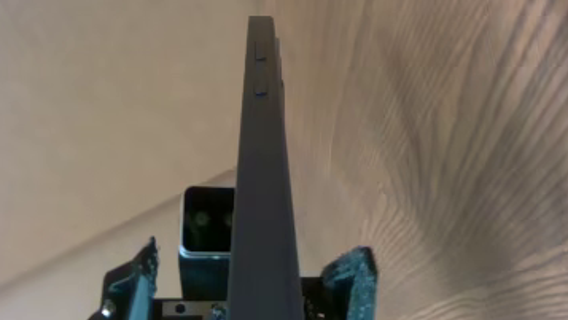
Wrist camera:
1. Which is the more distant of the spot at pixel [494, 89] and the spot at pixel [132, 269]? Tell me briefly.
The spot at pixel [494, 89], by depth.
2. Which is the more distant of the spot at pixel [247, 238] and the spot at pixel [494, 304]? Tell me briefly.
The spot at pixel [494, 304], by depth.
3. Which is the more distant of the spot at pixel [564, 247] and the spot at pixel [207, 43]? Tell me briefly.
The spot at pixel [207, 43], by depth.
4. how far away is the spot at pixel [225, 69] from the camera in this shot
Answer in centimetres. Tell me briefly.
That's 67.4 centimeters.
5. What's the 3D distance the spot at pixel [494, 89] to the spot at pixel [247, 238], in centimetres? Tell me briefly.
Roughly 25.9 centimeters.
